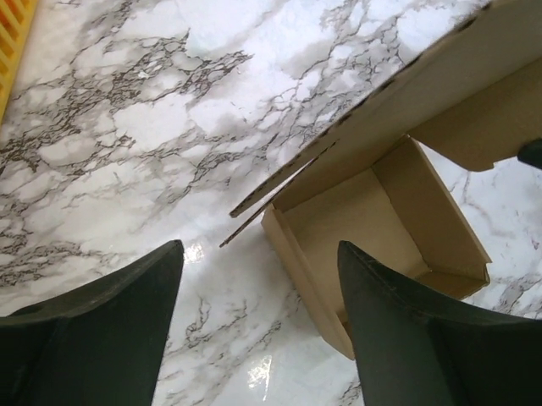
[INFO] camera depth of point (356,165): 236 millimetres
[INFO] farther item, point (258,348) vs point (345,342): Point (258,348)
[INFO] point (524,169) z distance from camera: 304 millimetres
[INFO] range to point (64,74): 261 millimetres
[INFO] point (279,382) depth value: 243 millimetres
[INFO] point (345,342) / point (279,382) distance: 79 millimetres
[INFO] point (387,207) range from camera: 276 millimetres
